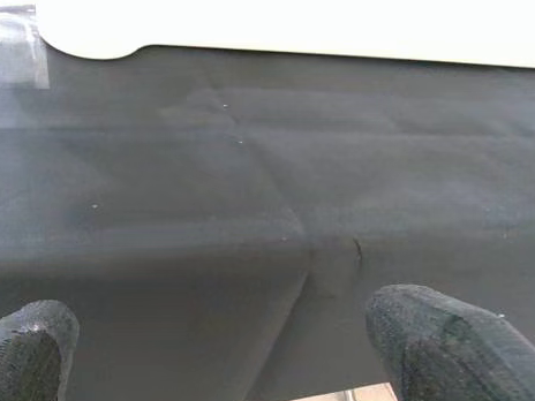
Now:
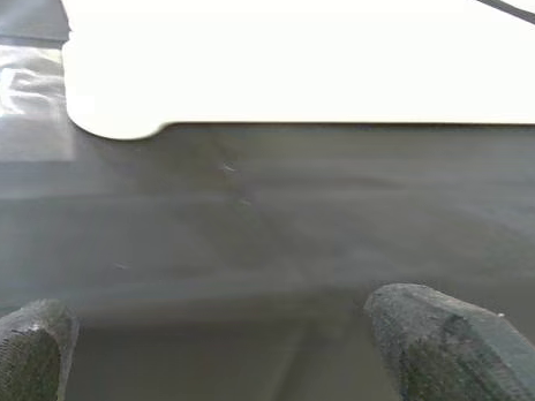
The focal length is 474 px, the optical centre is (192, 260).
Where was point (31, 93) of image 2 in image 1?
[1, 13]
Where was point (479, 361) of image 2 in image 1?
on the gripper
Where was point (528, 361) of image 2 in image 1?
on the gripper
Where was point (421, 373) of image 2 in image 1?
on the gripper
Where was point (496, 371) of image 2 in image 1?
on the gripper
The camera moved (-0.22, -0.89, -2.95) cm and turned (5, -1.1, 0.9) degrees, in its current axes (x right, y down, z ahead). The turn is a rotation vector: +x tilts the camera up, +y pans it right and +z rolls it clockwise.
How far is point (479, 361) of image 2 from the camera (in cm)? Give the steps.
Match in image 1: it moves with the camera, so can't triangulate
Estimated depth ≈ 6.7 cm
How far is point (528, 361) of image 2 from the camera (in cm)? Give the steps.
Match in image 1: it moves with the camera, so can't triangulate
Estimated depth ≈ 6.5 cm
